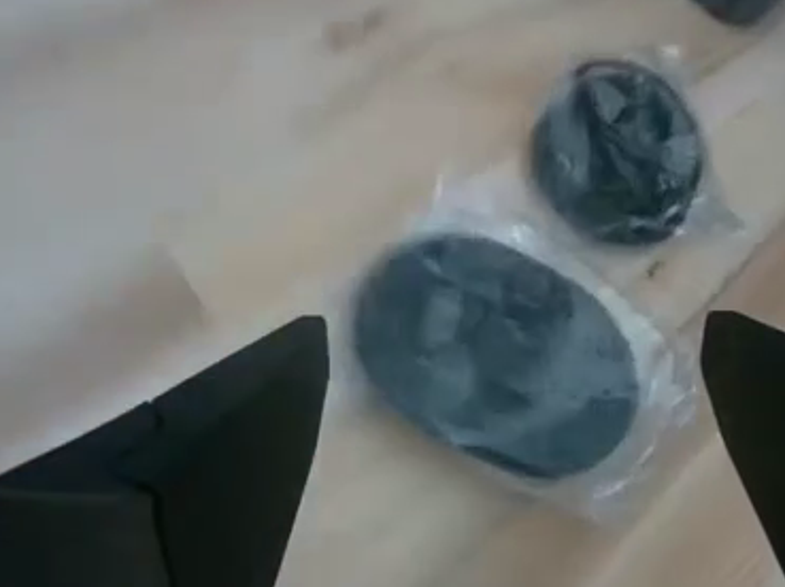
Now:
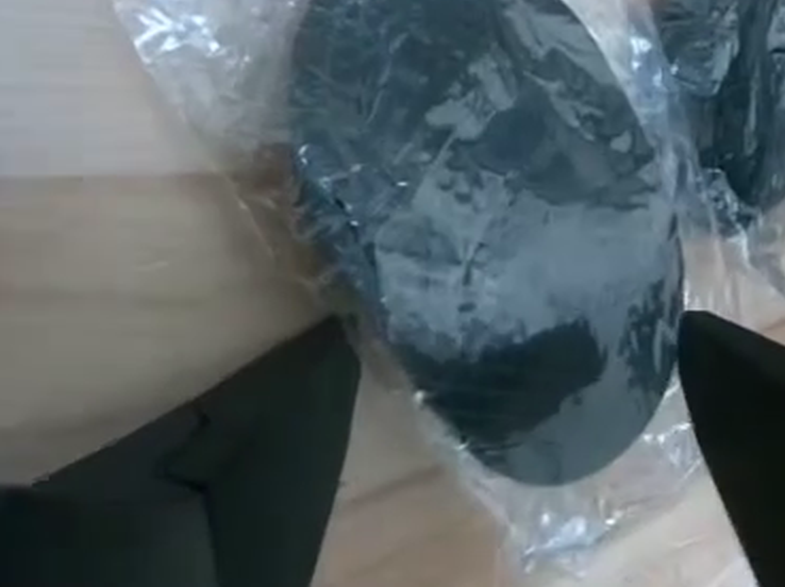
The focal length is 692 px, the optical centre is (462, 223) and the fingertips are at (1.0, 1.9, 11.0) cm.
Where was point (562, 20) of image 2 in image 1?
[468, 249]
